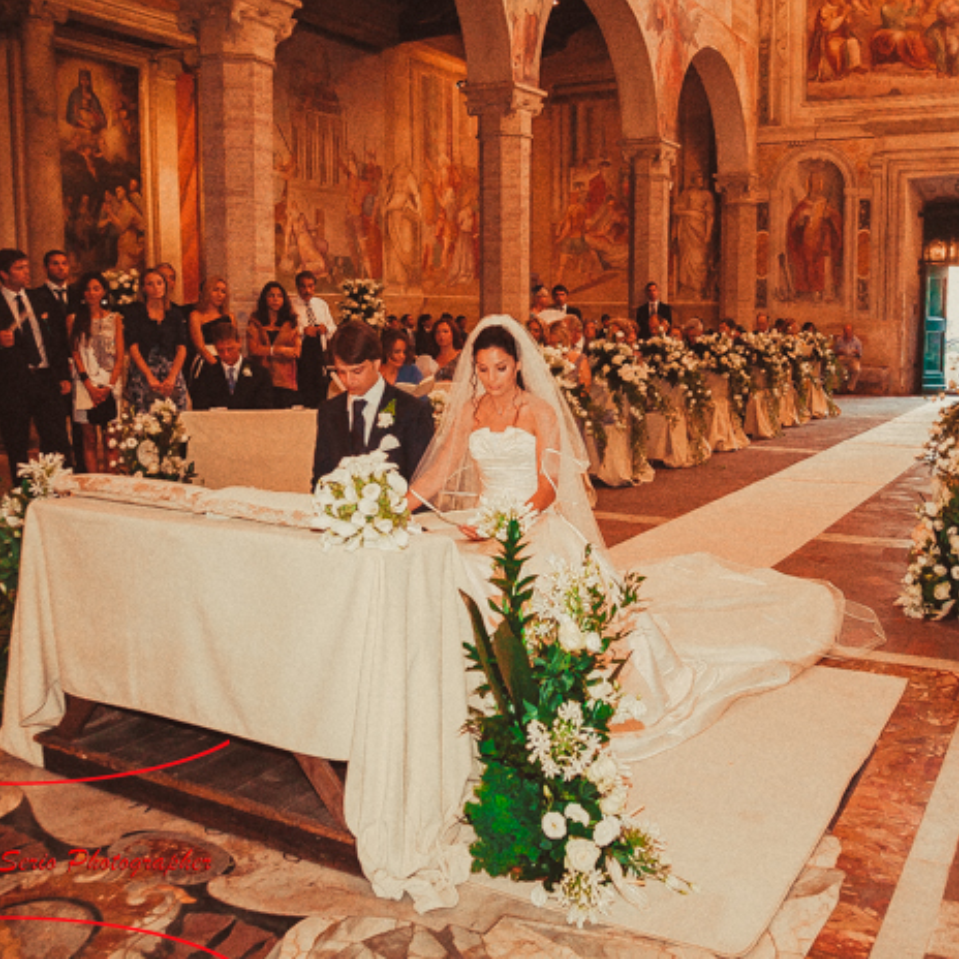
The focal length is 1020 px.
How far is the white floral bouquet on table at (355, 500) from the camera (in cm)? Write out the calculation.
Endpoints: (311, 520), (410, 520)
Physical size ≈ 28.6 cm
Size in the image = 410 − 311 = 99 px
Distance from the camera = focal length × physical size ÷ size in the image = 1020 × 28.6 ÷ 99 = 294.7 cm
